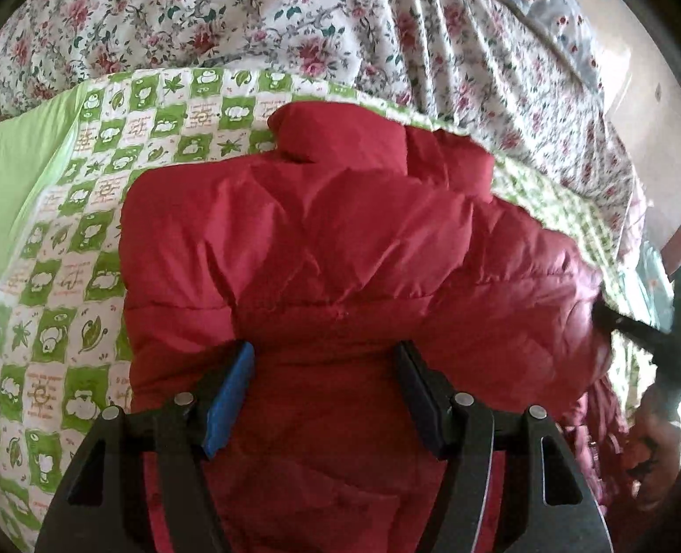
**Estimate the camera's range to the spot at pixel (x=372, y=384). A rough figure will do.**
Approximately 109 mm.

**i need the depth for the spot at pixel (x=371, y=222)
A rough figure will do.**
Approximately 119 mm.

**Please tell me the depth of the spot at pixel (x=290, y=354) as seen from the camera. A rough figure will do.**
Approximately 113 mm.

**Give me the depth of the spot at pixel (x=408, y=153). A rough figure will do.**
Approximately 253 mm.

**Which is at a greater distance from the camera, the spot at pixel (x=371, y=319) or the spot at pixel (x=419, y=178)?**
The spot at pixel (x=419, y=178).

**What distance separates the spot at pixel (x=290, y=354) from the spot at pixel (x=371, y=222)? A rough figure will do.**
Approximately 68 mm.

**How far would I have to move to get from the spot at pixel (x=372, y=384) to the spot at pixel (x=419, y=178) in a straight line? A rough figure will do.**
Approximately 208 mm.

